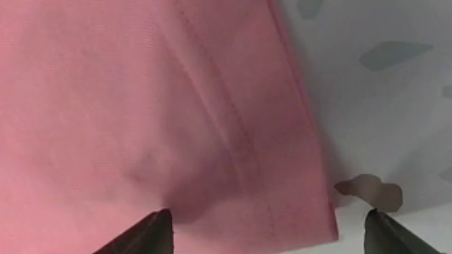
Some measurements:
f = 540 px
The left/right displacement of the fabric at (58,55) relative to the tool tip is 2.0 in left.
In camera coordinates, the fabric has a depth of 5.1 in.
